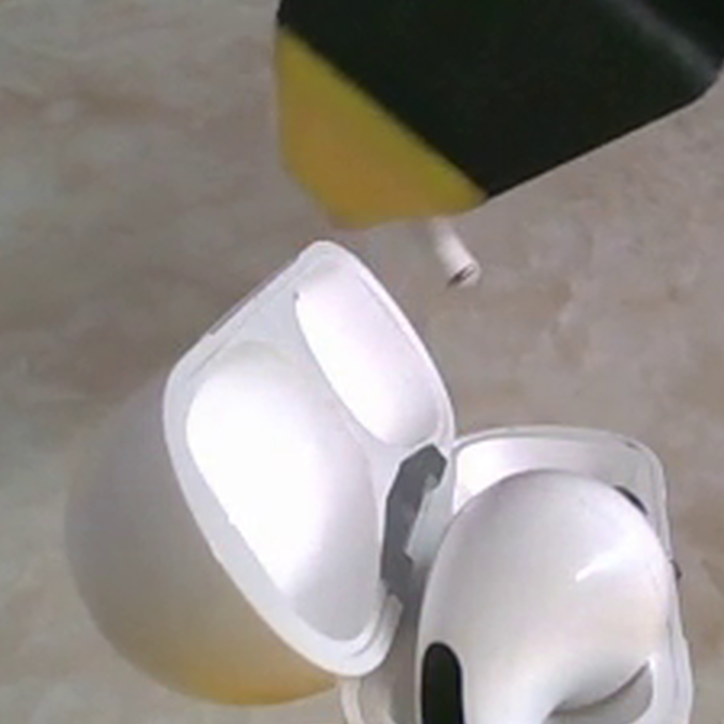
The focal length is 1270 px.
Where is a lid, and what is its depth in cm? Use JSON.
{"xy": [252, 506], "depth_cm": 7.2}
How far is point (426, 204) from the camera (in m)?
0.173
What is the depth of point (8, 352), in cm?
39.1
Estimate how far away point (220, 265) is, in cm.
45.1
